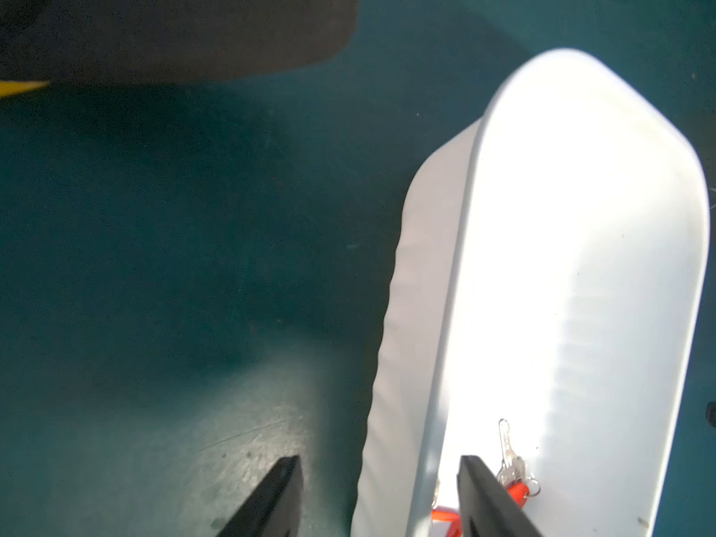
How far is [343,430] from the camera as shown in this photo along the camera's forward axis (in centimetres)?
14.4

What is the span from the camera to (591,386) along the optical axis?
0.17m

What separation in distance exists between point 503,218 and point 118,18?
0.542ft

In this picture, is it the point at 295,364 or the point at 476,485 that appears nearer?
the point at 476,485

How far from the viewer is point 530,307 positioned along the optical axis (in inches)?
7.00

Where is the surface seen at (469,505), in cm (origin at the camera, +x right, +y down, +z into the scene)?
(3.0, 6.0, 7.5)

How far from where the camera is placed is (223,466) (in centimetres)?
12.6

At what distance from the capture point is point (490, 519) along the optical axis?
6.2 cm

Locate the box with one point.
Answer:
(416, 279)

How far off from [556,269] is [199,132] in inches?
7.75

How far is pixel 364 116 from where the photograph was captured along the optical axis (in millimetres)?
137

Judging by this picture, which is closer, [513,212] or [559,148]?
[559,148]

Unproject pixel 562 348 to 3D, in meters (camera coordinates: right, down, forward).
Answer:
(0.132, 0.049, 0.181)

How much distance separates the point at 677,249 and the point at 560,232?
53 millimetres

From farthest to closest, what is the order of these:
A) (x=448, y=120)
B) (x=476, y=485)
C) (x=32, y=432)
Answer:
1. (x=448, y=120)
2. (x=32, y=432)
3. (x=476, y=485)

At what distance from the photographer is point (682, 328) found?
0.13 meters

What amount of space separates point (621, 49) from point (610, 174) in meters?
0.12

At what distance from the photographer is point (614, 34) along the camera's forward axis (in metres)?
0.19
